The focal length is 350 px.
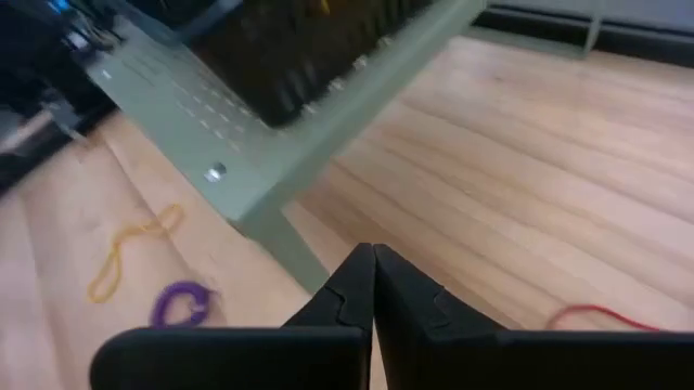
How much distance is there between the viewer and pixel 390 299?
0.079 metres

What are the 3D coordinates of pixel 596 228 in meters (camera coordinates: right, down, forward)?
(0.166, 0.020, 0.228)

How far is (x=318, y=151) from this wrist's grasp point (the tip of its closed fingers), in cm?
4.8

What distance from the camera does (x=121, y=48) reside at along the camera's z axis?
0.849 ft

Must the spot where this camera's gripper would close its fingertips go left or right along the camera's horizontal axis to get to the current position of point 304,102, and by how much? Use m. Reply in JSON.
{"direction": "left", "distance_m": 0.026}

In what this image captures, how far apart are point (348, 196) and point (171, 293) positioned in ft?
0.586

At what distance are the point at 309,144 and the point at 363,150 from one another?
0.203 metres

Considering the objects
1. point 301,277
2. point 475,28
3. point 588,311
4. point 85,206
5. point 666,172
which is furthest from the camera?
point 85,206

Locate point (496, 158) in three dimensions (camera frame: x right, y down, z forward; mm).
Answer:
(123, -31, 282)

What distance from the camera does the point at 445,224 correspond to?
0.265 m

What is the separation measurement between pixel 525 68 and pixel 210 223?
0.334m

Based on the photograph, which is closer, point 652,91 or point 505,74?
point 652,91

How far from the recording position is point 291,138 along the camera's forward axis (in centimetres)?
13.9

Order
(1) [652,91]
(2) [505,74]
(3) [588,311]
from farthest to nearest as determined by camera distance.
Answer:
(2) [505,74], (1) [652,91], (3) [588,311]

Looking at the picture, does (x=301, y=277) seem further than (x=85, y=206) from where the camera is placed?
No

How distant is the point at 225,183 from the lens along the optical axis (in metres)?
0.137

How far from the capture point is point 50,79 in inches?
19.87

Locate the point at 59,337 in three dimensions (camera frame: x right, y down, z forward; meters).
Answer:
(-0.267, 0.131, 0.326)

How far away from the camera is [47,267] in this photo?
39.0 cm

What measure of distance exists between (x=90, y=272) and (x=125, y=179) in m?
0.126

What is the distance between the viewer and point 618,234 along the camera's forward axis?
0.221 metres

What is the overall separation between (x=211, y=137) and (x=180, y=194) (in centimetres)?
25.9

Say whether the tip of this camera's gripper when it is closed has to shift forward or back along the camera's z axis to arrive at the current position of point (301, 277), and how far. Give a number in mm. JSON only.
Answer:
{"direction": "forward", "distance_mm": 62}

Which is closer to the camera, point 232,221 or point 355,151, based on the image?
point 232,221

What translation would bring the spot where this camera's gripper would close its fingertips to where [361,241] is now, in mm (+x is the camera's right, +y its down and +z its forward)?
(4, 16, 171)

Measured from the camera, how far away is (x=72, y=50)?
19.79 inches

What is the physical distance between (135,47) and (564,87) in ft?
1.128
